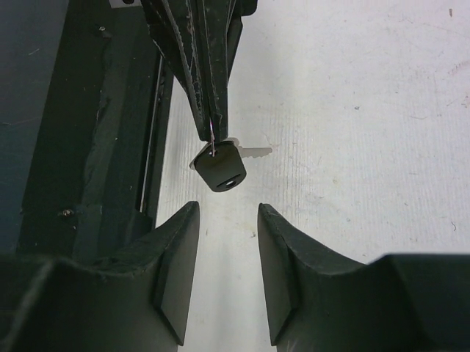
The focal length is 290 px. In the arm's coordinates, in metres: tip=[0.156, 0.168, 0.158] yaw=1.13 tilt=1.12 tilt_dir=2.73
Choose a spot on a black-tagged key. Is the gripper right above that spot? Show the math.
Black-tagged key: at (222, 171)
Spot straight below the gripper: (236, 231)
Offset right in the picture ≈ -0.001 m
Offset up in the picture ≈ 0.015 m
Picture right, in the arm's axes = (cos(yaw), sin(yaw)) = (cos(1.13), sin(1.13)) = (0.427, 0.904)
Picture up, in the arm's axes = (-sin(yaw), cos(yaw)) = (-0.904, 0.427)
Move = offset right × picture right + offset up × picture up = -0.001 × (0.427, 0.904) + 0.015 × (-0.904, 0.427) = (-0.014, 0.006) m
Target = tip + move = (0.156, 0.168) + (-0.014, 0.006) = (0.142, 0.174) m
Distance to move = √((-0.014)² + 0.006²) = 0.015 m
Lined up (within 0.02 m)? 0.015 < 0.02, so yes
